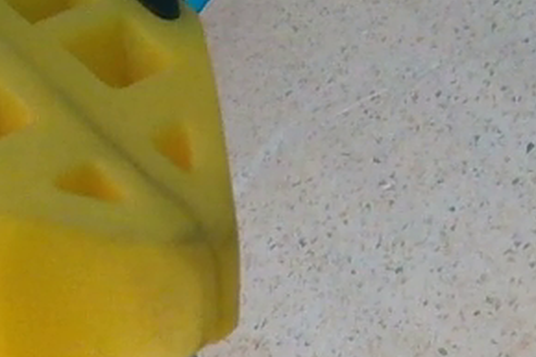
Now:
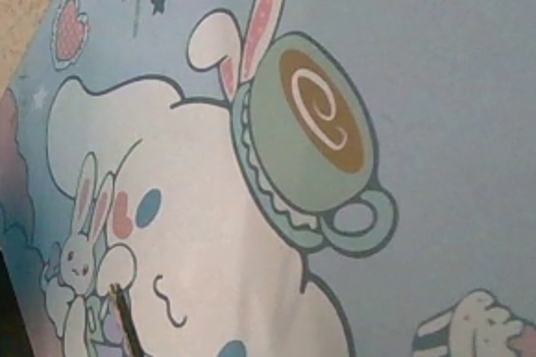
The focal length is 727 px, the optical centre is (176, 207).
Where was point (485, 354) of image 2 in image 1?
out of view
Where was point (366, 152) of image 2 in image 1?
out of view
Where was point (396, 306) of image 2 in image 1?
out of view
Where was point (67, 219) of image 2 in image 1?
out of view
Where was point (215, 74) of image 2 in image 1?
out of view
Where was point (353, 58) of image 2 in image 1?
out of view
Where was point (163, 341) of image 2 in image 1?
moved
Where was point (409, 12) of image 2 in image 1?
out of view
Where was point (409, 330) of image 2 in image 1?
out of view
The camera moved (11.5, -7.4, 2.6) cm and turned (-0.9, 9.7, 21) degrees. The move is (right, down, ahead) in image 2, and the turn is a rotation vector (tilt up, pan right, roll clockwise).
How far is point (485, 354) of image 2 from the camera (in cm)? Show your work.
Match in image 1: out of view, so can't triangulate
Estimated depth ≈ 7.7 cm
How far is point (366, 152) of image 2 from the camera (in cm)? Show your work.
Match in image 1: out of view, so can't triangulate
Estimated depth ≈ 9.4 cm
